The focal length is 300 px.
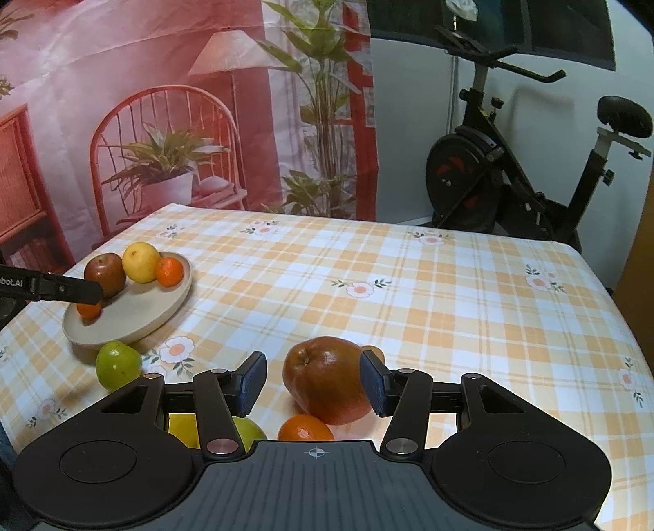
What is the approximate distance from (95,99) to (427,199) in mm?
1604

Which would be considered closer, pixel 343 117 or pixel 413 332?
pixel 413 332

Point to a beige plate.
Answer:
(163,306)

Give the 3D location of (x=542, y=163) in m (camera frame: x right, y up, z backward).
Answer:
(1.007, 0.533, -0.976)

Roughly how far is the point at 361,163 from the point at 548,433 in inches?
41.86

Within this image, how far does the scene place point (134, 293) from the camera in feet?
1.219

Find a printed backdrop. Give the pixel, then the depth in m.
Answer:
(163, 122), 0.622 m

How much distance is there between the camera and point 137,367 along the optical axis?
242 mm

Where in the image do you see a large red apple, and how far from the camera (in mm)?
(327,380), 183 mm

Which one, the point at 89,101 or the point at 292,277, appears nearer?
the point at 292,277

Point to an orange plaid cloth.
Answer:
(408, 294)

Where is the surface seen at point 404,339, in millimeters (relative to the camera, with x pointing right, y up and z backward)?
(86, -50, -275)

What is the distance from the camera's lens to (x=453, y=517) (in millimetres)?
35

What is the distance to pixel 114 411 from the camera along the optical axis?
6.4 cm

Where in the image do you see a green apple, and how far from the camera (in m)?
(118, 364), 0.226 m

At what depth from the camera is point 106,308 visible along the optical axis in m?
0.349

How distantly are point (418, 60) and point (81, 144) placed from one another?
4.839 feet

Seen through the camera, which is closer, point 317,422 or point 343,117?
point 317,422

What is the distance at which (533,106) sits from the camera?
90.2 cm

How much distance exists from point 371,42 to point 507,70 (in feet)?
2.147

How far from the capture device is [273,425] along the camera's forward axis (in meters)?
0.215

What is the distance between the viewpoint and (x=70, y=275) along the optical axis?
45.2 centimetres
